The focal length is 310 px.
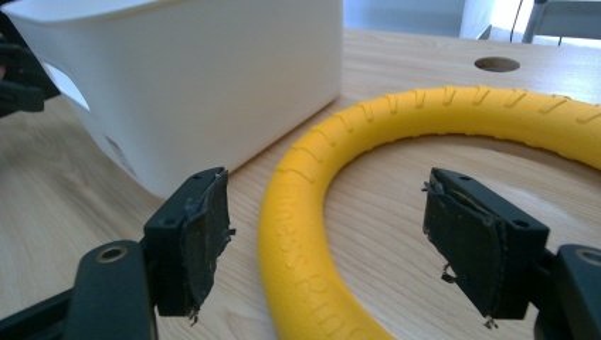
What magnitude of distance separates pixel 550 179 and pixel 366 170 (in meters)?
0.13

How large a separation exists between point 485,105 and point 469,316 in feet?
0.56

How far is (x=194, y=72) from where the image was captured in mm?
209

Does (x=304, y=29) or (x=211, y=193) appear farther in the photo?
(x=304, y=29)

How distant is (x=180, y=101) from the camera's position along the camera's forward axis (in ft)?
0.69

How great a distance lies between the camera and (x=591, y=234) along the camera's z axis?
189 millimetres

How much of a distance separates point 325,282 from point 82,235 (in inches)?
8.38

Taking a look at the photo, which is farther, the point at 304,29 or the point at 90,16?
the point at 304,29

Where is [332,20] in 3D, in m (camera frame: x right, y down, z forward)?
(0.032, -0.144, 0.293)

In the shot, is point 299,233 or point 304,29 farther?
point 304,29

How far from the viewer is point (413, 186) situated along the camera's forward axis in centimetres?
23.6

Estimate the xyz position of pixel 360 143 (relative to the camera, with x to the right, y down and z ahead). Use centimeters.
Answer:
(5.0, -2.2, 25.2)

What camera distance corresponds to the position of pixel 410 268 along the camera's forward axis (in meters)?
0.19

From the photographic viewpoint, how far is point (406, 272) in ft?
0.61

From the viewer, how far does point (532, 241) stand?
0.217ft

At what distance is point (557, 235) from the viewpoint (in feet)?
0.63

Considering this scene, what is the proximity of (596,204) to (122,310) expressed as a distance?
10.84 inches

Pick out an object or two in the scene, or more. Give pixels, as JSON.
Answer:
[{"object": "ring", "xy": [305, 213]}]
